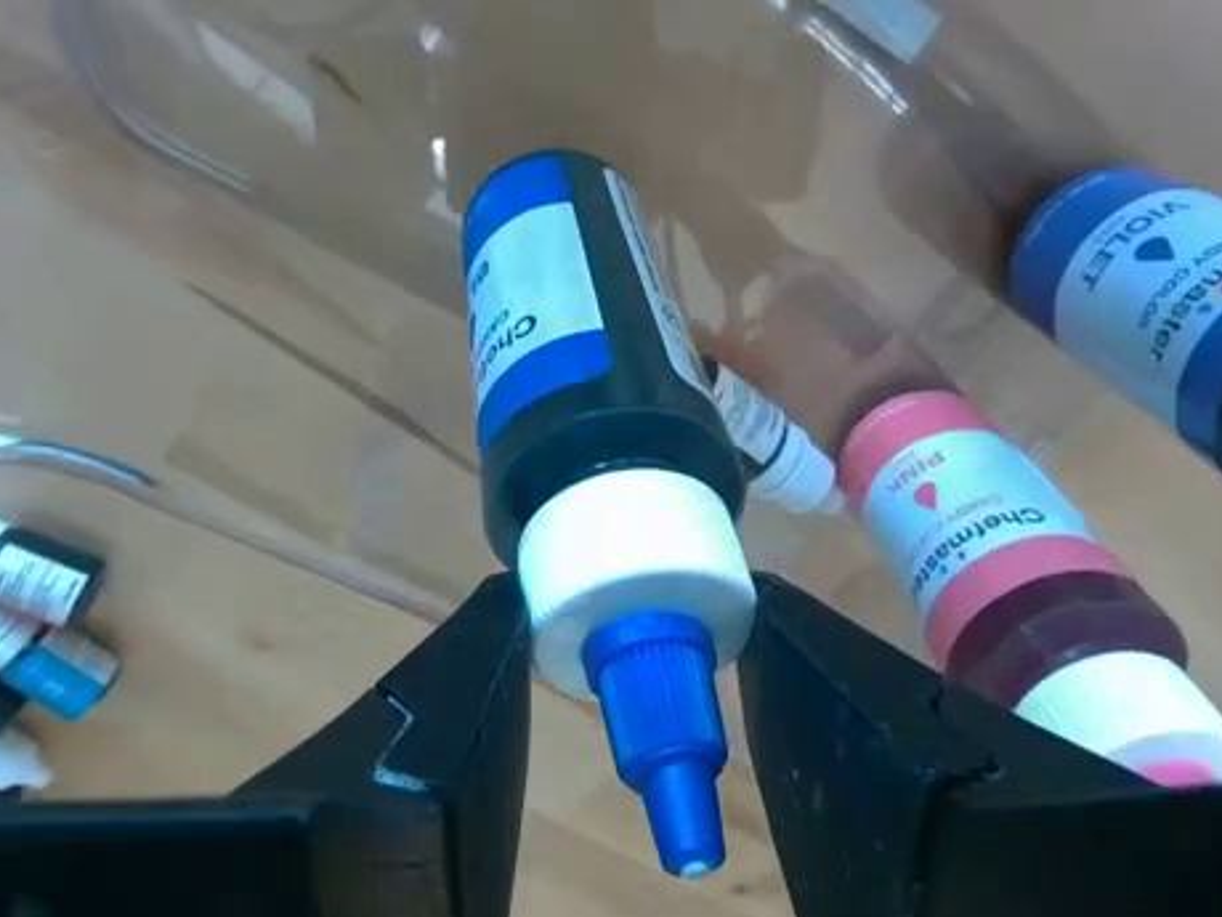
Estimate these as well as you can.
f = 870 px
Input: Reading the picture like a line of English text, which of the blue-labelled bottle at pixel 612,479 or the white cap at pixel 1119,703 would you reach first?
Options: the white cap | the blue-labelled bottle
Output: the blue-labelled bottle
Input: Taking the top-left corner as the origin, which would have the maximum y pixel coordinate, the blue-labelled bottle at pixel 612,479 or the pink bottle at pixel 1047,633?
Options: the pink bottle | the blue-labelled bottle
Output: the pink bottle
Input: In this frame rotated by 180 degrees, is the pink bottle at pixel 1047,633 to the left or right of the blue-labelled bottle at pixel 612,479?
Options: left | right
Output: left
